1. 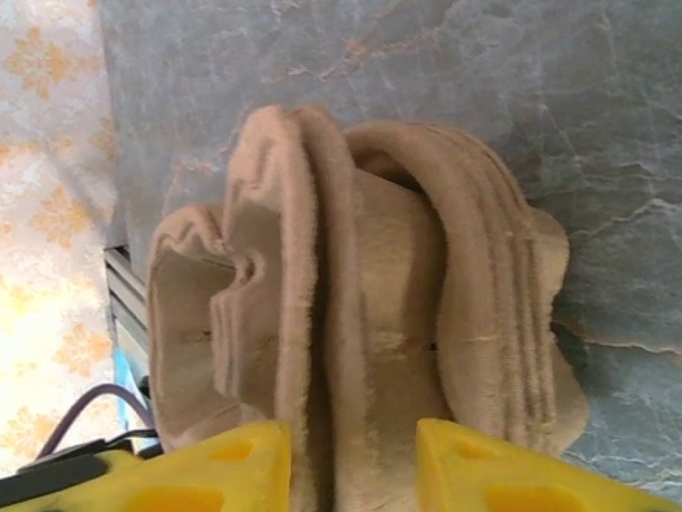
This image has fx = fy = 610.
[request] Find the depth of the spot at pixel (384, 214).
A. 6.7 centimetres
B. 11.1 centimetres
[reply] B
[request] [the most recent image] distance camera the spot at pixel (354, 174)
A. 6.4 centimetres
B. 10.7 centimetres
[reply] B
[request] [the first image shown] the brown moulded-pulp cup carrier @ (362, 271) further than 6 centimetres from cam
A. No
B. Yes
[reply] B
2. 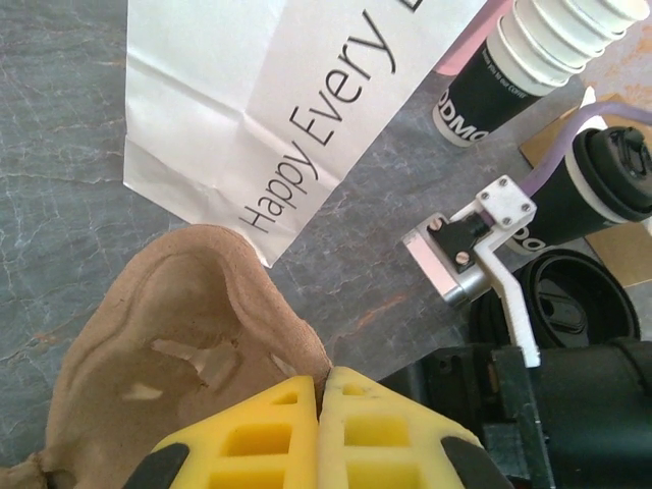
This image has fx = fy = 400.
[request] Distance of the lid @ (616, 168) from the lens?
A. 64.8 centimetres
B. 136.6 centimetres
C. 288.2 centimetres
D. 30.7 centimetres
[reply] D
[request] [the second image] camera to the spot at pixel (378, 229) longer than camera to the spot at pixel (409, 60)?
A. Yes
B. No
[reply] A
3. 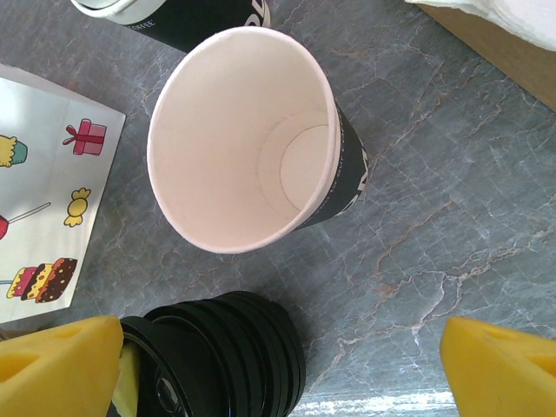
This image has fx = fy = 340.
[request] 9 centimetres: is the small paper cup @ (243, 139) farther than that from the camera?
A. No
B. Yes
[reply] B
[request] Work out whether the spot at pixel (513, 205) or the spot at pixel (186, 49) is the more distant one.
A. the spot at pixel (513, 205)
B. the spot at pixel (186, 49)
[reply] B
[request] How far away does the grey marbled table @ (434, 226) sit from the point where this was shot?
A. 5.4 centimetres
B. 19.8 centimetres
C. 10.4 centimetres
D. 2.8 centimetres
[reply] B
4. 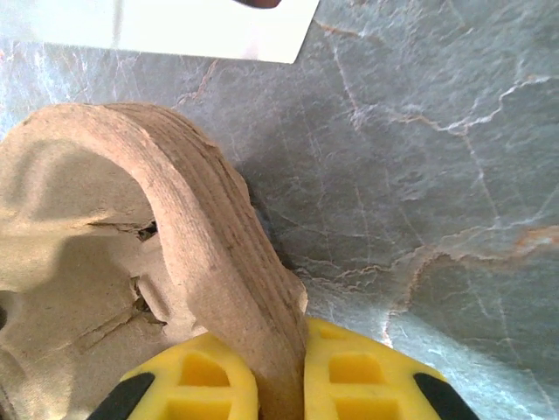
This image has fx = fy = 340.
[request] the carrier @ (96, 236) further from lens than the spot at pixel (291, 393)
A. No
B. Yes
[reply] B
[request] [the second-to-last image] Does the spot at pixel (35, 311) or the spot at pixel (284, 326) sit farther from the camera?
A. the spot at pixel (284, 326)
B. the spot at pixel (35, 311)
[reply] B
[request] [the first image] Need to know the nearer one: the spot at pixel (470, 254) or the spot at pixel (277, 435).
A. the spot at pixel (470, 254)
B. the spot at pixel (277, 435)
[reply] B
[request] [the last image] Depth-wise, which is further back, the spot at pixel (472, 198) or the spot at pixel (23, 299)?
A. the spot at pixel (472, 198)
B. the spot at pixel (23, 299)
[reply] B
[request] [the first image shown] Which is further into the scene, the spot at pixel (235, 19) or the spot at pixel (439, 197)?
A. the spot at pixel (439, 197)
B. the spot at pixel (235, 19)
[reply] B
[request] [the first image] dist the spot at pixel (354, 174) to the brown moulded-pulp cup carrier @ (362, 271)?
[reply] 1.7 centimetres
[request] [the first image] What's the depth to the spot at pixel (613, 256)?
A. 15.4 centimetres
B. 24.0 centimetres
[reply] A
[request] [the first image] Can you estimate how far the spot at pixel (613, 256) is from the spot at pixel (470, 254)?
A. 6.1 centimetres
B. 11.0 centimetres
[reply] A
